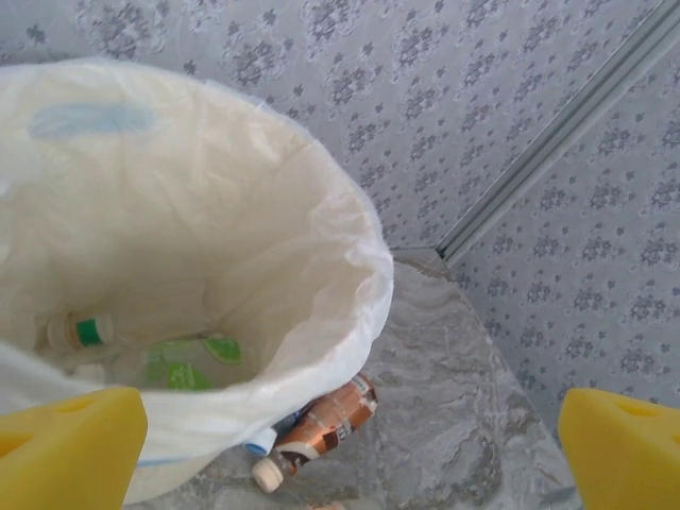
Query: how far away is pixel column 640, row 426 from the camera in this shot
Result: Close to 70 mm.
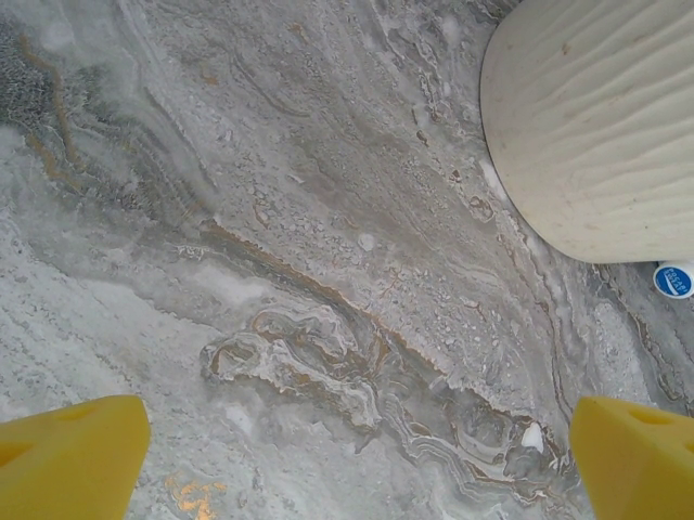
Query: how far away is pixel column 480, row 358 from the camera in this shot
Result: Close to 275 mm.
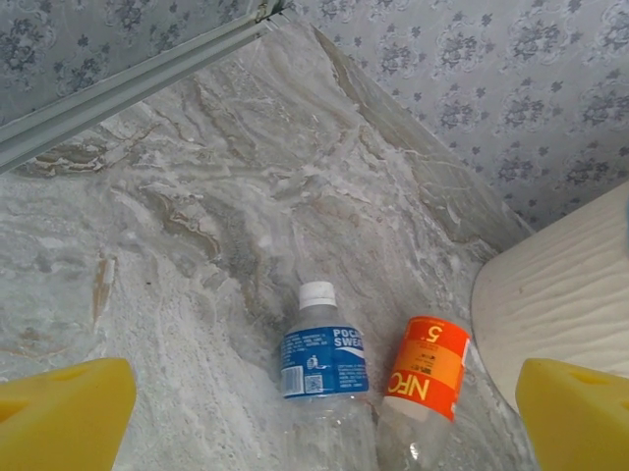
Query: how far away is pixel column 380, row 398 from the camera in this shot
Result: Close to 346 mm.
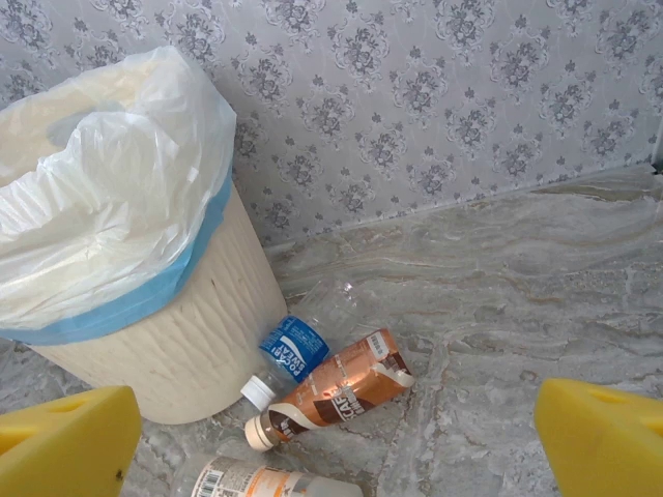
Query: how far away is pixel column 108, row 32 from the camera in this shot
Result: Close to 443 mm.
